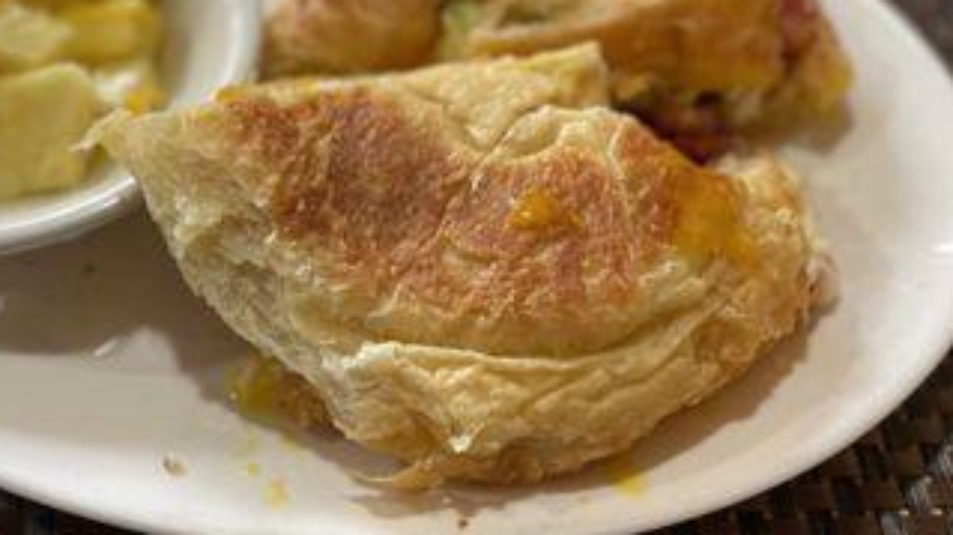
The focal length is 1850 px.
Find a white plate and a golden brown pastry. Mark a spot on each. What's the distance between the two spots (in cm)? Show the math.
White plate: at (165, 363), depth ≈ 41.5 cm
Golden brown pastry: at (479, 255), depth ≈ 38.3 cm
Offset in the image plane ≈ 7.3 cm
Depth offset = 41.5 - 38.3 = 3.2 cm
Total distance = √(offset in the image plane² + depth offset²) = √(7.3² + 3.2²) = 8.0 cm
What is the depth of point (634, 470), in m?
0.385
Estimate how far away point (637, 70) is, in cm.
44.0
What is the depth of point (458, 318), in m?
0.377
